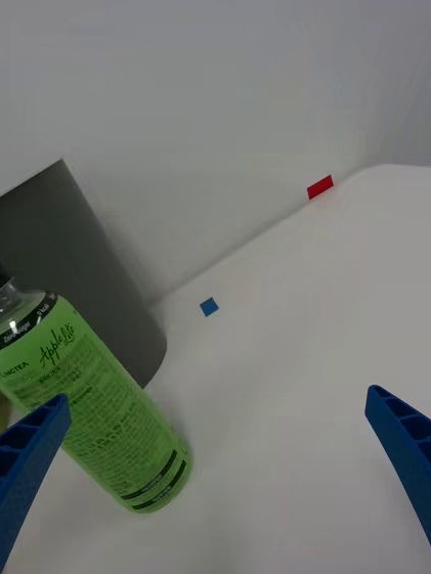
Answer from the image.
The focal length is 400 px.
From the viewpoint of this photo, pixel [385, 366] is 29 cm away.
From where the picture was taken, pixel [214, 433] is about 32 cm away.
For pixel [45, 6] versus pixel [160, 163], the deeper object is pixel [160, 163].
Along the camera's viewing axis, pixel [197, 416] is 35 cm out.
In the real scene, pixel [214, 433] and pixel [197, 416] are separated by 3 cm, point to point.
